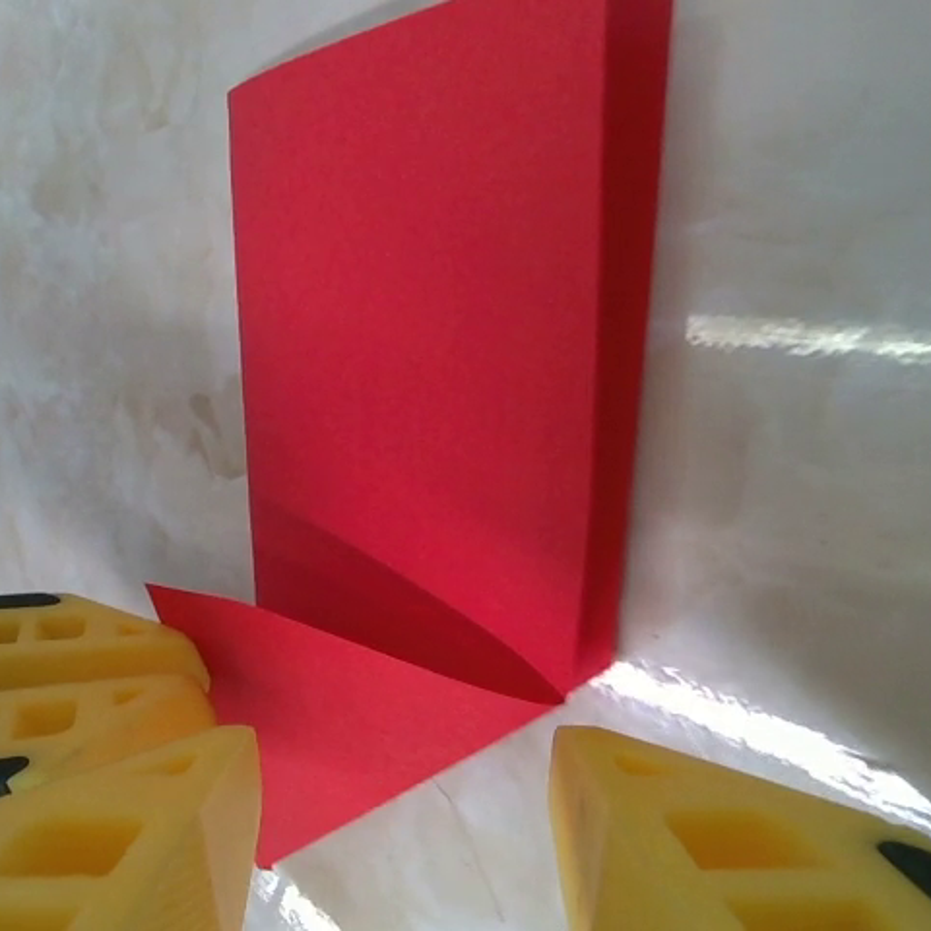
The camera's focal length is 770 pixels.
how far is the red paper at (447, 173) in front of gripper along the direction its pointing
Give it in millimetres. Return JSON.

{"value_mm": 59}

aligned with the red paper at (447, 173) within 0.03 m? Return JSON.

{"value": false}

